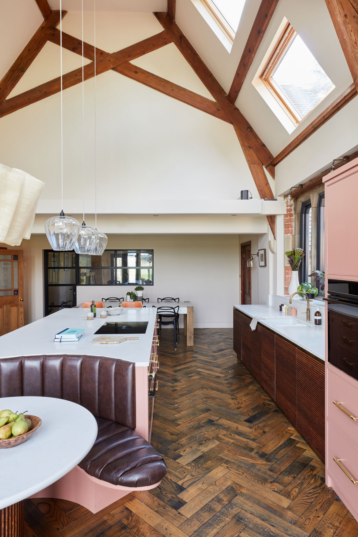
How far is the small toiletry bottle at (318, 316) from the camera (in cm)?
341.0
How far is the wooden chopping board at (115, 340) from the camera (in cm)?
257.6
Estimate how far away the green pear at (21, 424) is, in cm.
130.8
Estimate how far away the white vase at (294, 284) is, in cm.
423.4
